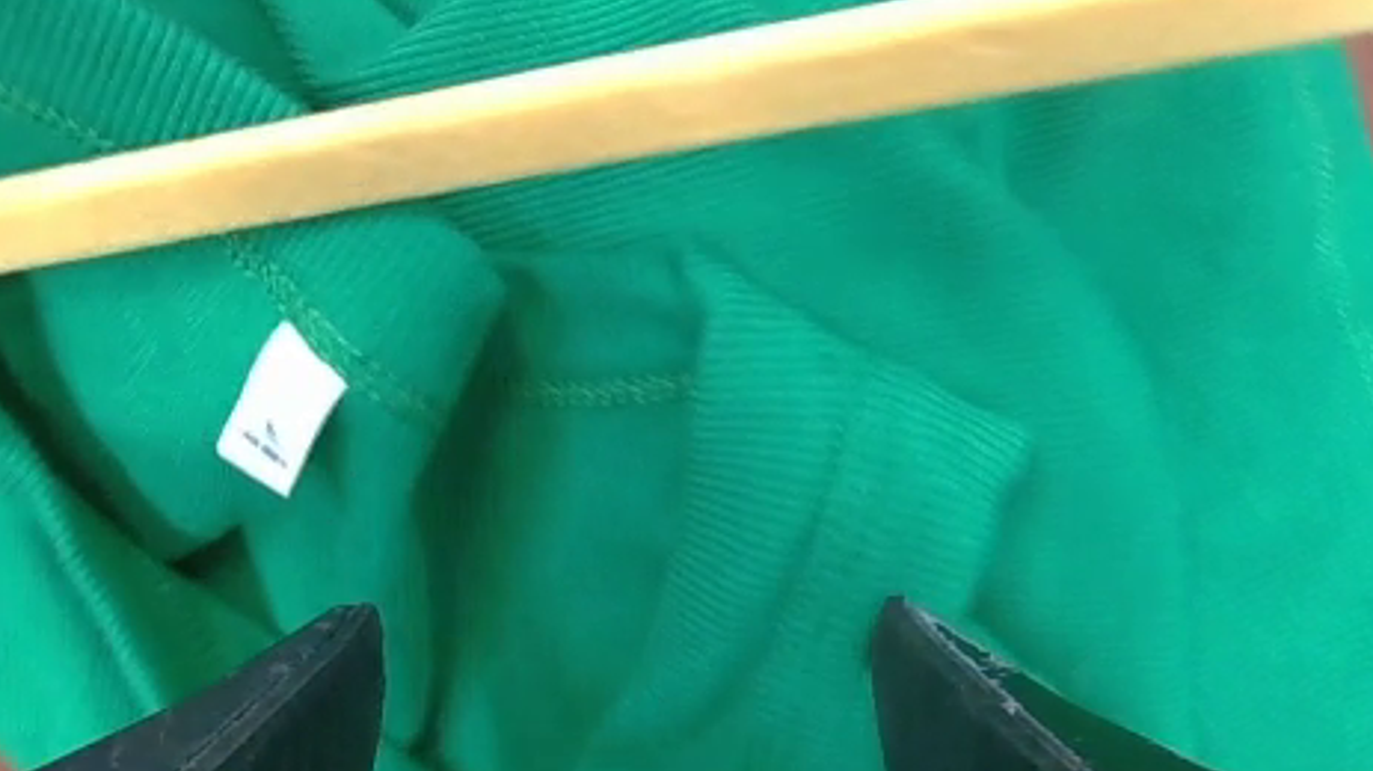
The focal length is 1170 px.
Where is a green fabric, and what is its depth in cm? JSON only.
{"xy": [1095, 375], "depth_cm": 15.9}
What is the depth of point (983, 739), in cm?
10.2
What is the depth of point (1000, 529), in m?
0.158
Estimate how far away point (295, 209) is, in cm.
13.5
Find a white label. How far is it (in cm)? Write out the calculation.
Position in the image: (292, 389)
Edges: (246, 474), (312, 351)
Apparent span = √((312 - 246)² + (474 - 351)²) = 140 px
Physical span ≈ 1.8 cm
Distance from the camera = focal length × physical span / apparent span = 1170 × 1.8 / 140 = 15.0 cm
